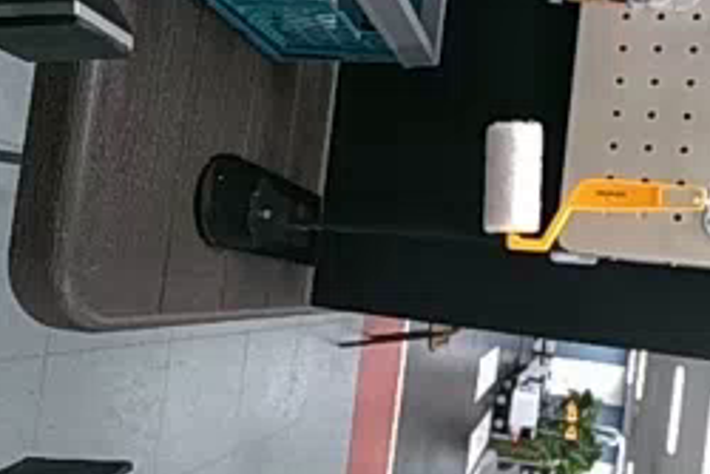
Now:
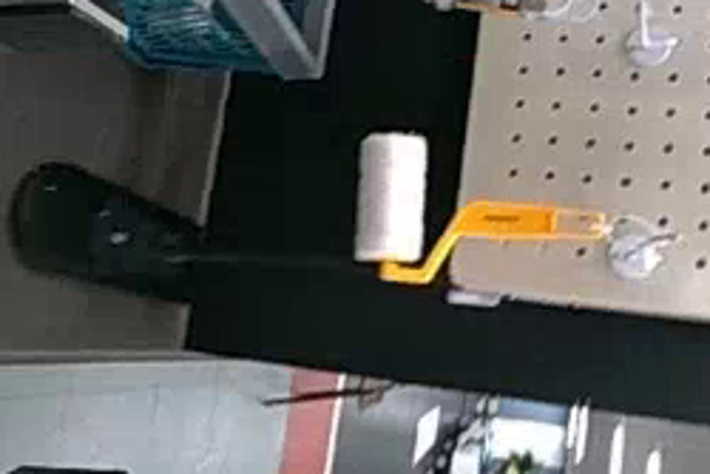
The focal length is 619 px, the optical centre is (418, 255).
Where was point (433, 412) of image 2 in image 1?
[492, 352]
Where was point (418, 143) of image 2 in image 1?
[536, 129]
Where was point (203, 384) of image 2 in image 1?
[284, 330]
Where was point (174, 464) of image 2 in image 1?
[262, 402]
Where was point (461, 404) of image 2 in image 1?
[519, 344]
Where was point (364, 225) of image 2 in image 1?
[491, 203]
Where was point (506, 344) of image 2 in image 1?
[604, 299]
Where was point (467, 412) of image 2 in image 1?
[525, 352]
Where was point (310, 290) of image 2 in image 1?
[423, 253]
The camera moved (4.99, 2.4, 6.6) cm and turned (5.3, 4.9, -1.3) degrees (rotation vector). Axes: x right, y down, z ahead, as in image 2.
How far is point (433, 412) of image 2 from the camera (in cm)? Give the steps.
Match in image 1: (492, 352)
Lens distortion: small
Without the rotation = (492, 352) rotated by (-5.3, -4.9, 1.3) degrees = (437, 412)
Parallax in x = 437 - 433 = 4 px, too small to triangulate
Estimated depth ≈ 618.1 cm
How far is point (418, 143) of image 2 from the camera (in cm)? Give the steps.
Match in image 1: (536, 129)
Lens distortion: small
Without the rotation = (536, 129) rotated by (-5.3, -4.9, 1.3) degrees = (483, 191)
Parallax in x = 483 - 418 = 65 px
Pixels from centre = 483 - 418 = 65 px
Depth = (focal length * move right - pixels from centre * move ahead) / parallax = (619 * 4.99 - 65 * 6.6) / 65 = (3088.81 - 429) / 65 = 2659.81 / 65 = 40.9 cm
